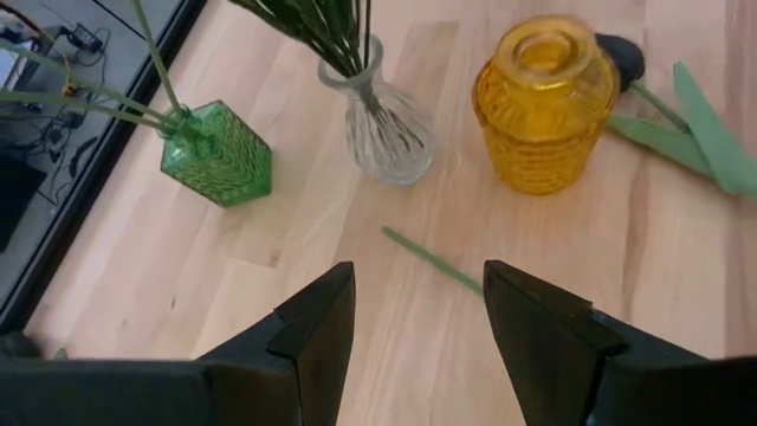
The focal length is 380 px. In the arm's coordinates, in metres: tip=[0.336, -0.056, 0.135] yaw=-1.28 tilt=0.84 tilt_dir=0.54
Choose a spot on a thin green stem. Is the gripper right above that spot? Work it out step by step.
Thin green stem: pixel (432, 260)
Spot straight below the gripper: (461, 347)
Offset right in the image ≈ -0.014 m
Offset up in the image ≈ 0.057 m
Image right, in the arm's axes = (cos(yaw), sin(yaw)) = (cos(-1.28), sin(-1.28)) = (0.287, -0.958)
Image up, in the arm's axes = (-sin(yaw), cos(yaw)) = (0.958, 0.287)
Move = offset right × image right + offset up × image up = -0.014 × (0.287, -0.958) + 0.057 × (0.958, 0.287) = (0.051, 0.030) m
Goal = tip + move = (0.336, -0.056) + (0.051, 0.030) = (0.387, -0.026) m
Length of the move = √(0.051² + 0.030²) = 0.059 m
Lined up (within 0.02 m)? 0.059 ≥ 0.02, so no
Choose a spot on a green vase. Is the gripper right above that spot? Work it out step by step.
Green vase: pixel (218, 154)
Spot straight below the gripper: (461, 347)
Offset right in the image ≈ -0.160 m
Offset up in the image ≈ 0.135 m
Image right, in the arm's axes = (cos(yaw), sin(yaw)) = (cos(-1.28), sin(-1.28)) = (0.287, -0.958)
Image up, in the arm's axes = (-sin(yaw), cos(yaw)) = (0.958, 0.287)
Move = offset right × image right + offset up × image up = -0.160 × (0.287, -0.958) + 0.135 × (0.958, 0.287) = (0.083, 0.192) m
Goal = tip + move = (0.336, -0.056) + (0.083, 0.192) = (0.419, 0.136) m
Length of the move = √(0.083² + 0.192²) = 0.209 m
Lined up (within 0.02 m)? 0.209 ≥ 0.02, so no
